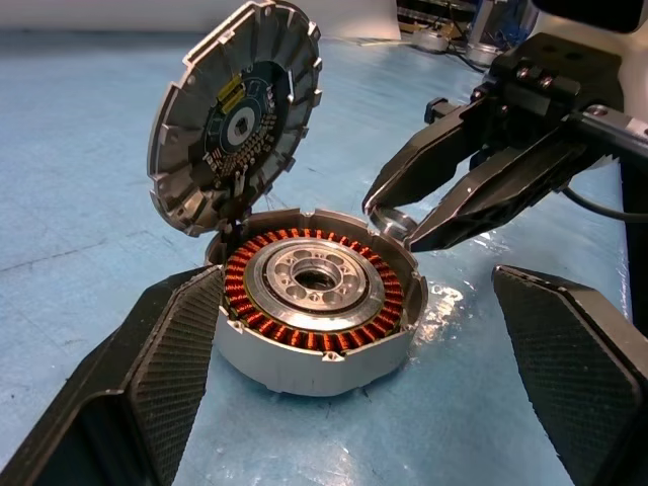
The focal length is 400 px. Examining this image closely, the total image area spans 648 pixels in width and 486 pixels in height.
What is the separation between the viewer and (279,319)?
0.494 feet

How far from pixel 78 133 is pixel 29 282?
17.3 cm

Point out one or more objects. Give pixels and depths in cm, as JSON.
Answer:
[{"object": "lid", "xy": [239, 123], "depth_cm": 15.3}, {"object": "motor housing", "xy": [315, 343], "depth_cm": 14.5}]

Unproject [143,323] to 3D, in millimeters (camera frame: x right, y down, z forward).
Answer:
(-32, 14, 70)

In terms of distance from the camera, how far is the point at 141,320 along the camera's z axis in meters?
0.071

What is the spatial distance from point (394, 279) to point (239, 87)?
0.105 metres

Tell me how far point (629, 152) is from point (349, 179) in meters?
0.204

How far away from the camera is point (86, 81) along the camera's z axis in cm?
39.6

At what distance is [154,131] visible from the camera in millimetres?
113

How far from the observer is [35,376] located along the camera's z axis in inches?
5.64

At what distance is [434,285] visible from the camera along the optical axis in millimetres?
232

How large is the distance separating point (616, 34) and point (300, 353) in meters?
0.163

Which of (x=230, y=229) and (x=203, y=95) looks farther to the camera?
(x=230, y=229)

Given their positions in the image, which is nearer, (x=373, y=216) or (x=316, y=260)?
(x=373, y=216)

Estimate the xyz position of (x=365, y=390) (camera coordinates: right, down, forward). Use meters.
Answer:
(0.017, 0.060, 0.165)

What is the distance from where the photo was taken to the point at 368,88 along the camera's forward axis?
0.566m

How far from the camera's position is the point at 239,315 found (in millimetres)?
151

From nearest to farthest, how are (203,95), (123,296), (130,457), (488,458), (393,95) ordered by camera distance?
1. (130,457)
2. (203,95)
3. (488,458)
4. (123,296)
5. (393,95)
